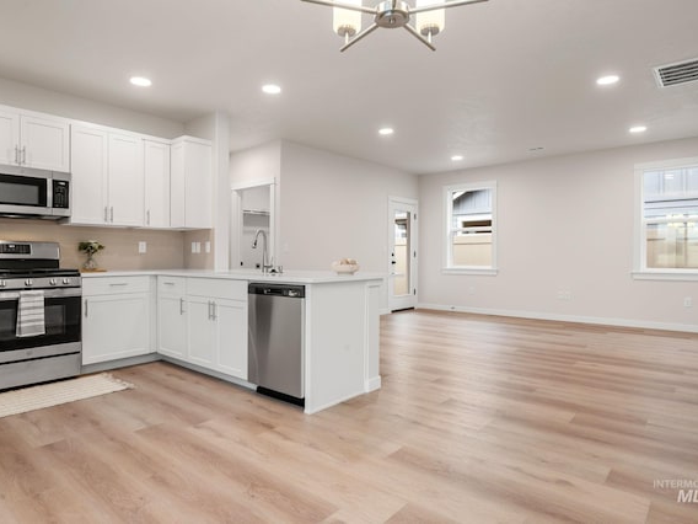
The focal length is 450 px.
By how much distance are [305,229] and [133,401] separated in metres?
3.66

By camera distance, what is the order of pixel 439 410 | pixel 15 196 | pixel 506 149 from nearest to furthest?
pixel 439 410 → pixel 15 196 → pixel 506 149

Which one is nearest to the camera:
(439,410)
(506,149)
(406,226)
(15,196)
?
(439,410)

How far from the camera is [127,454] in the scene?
2299 millimetres

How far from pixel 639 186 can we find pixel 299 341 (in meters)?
5.91

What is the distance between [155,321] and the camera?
4.22 metres

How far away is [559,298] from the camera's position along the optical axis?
23.4 feet

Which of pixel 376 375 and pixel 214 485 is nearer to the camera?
pixel 214 485

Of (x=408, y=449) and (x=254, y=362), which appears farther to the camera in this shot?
(x=254, y=362)

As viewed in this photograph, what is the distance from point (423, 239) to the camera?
8758 mm

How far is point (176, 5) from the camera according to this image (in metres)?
2.83

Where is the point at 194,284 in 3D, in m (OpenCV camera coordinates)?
(-1.31, 0.19, 3.79)

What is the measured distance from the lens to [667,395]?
3287mm

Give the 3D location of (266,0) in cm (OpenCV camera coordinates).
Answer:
(-52, -163, 279)

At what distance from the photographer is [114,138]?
425 centimetres

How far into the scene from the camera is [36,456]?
228cm

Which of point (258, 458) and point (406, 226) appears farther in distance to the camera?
point (406, 226)

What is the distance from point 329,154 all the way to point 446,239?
297 cm

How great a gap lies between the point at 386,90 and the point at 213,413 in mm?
3227

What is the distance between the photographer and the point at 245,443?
2432mm

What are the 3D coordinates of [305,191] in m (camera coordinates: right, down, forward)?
(-0.62, -1.01, 6.39)

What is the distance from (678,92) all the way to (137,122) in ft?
18.1

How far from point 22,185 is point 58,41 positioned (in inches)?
47.0
